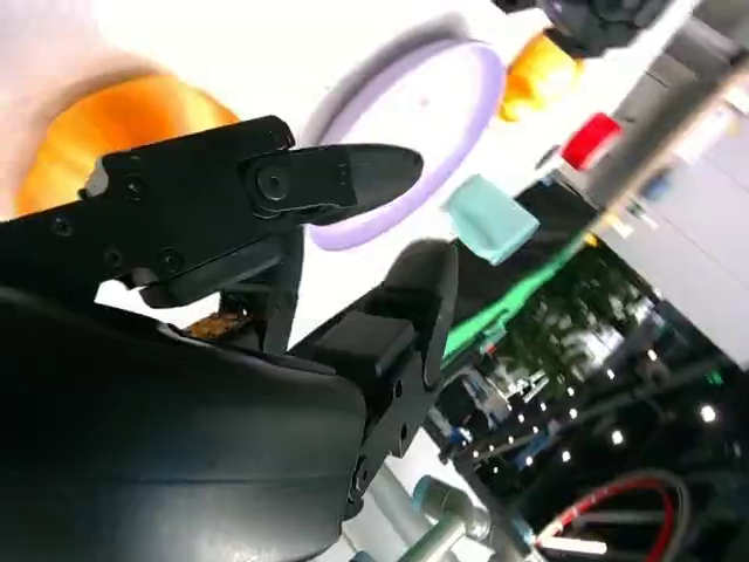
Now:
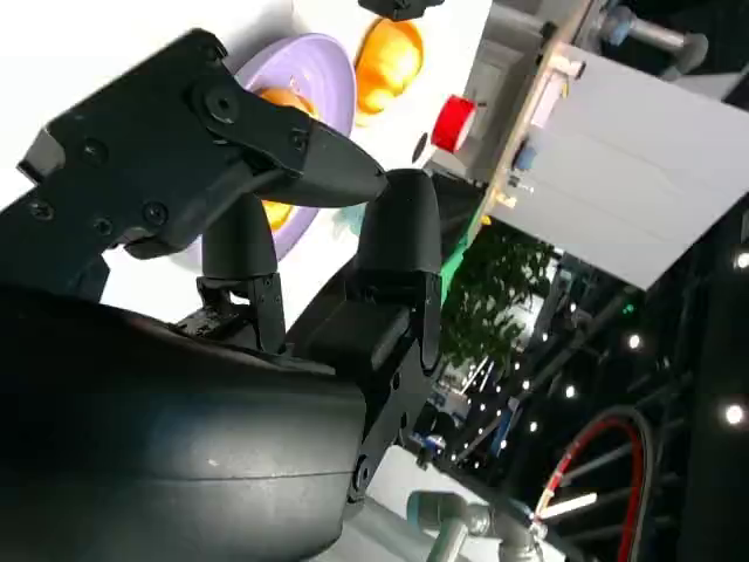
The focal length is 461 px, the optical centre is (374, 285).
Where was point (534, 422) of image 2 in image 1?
[567, 452]
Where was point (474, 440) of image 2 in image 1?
[501, 446]
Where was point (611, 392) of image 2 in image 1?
[661, 455]
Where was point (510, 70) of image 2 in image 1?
[676, 92]
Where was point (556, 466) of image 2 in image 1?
[575, 503]
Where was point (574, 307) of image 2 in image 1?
[654, 356]
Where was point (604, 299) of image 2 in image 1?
[691, 359]
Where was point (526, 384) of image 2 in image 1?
[573, 413]
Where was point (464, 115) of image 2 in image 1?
[602, 136]
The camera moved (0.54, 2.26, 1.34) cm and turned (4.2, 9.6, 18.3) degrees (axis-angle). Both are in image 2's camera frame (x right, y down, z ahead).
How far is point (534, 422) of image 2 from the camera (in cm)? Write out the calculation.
Same point in image 1: (567, 452)
Lens distortion: small
Corrected for the turn = (567, 452) rotated by (-4.2, -9.6, -18.3) degrees = (531, 424)
Shift in x = 531 - 534 = -3 px, too small to triangulate
Depth ≈ 479.9 cm
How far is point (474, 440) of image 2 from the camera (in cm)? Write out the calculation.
Same point in image 1: (501, 446)
Lens distortion: small
Corrected for the turn = (501, 446) rotated by (-4.2, -9.6, -18.3) degrees = (472, 441)
Shift in x = 472 - 474 = -2 px, too small to triangulate
Depth ≈ 494.4 cm
